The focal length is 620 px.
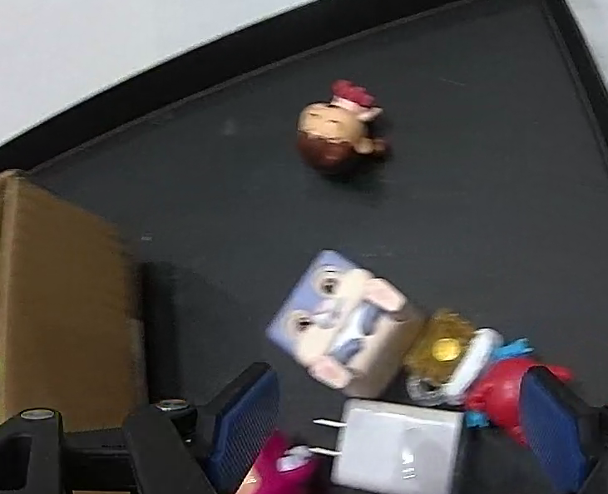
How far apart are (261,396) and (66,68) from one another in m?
0.410

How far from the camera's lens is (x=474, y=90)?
0.278m

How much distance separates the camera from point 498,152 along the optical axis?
26.3cm

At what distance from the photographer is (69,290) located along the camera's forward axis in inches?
9.76

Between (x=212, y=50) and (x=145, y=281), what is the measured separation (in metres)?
0.127

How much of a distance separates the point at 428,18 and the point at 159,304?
7.92 inches

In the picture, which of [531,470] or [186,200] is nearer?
[531,470]

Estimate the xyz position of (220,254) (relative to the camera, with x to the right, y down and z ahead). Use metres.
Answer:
(-0.041, 0.003, 0.305)

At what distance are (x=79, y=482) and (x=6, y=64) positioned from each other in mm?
514

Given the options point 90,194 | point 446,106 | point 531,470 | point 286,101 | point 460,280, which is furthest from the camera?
point 90,194

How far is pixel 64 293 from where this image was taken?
0.801 feet

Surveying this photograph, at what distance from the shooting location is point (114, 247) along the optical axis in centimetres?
28.2

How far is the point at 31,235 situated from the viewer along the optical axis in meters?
0.238

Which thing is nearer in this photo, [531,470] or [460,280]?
[531,470]

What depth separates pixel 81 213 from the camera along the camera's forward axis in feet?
0.885

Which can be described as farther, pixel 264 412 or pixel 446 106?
pixel 446 106

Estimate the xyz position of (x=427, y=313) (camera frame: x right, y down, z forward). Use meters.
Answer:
(0.050, 0.028, 0.251)

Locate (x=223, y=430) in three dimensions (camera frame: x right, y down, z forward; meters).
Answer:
(-0.014, 0.031, 0.104)

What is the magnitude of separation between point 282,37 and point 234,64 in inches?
1.27

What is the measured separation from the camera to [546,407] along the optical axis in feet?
0.350

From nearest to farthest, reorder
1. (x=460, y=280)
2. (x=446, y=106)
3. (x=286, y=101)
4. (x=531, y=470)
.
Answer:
(x=531, y=470), (x=460, y=280), (x=446, y=106), (x=286, y=101)

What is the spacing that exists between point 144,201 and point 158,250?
3.4 cm

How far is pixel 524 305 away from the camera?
236 mm
